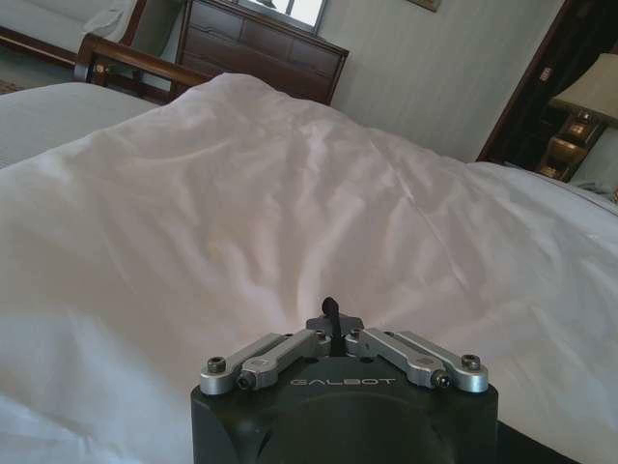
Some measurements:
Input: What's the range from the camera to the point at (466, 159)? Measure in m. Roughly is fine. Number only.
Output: 3.63
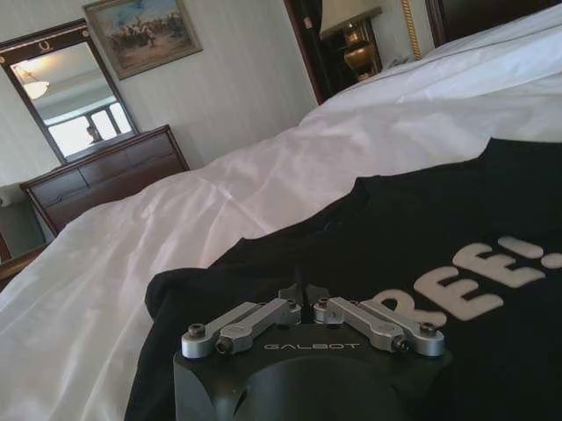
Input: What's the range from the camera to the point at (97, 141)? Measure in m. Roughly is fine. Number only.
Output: 3.05
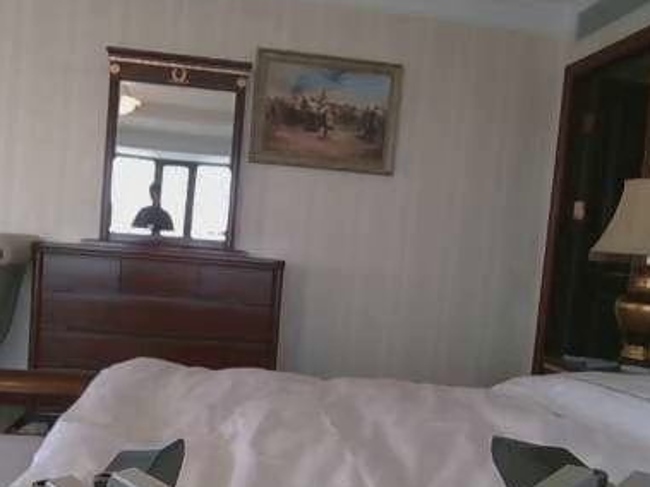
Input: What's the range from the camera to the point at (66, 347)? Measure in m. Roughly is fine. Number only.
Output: 3.05
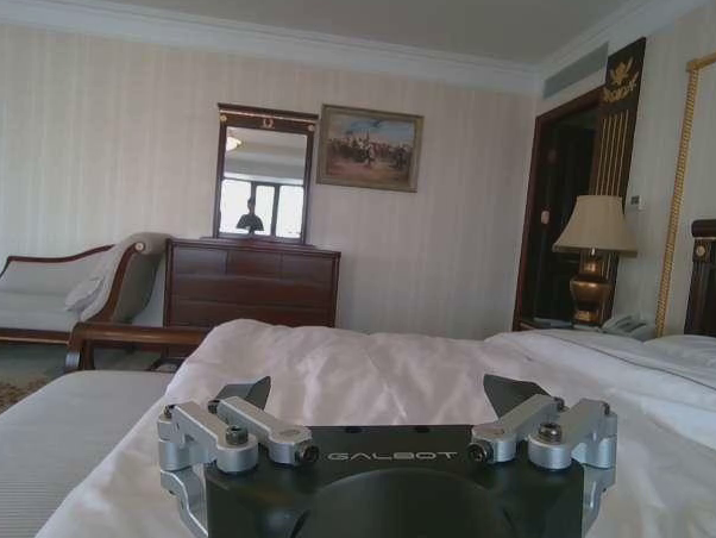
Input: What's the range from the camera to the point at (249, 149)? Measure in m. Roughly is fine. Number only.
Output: 3.54
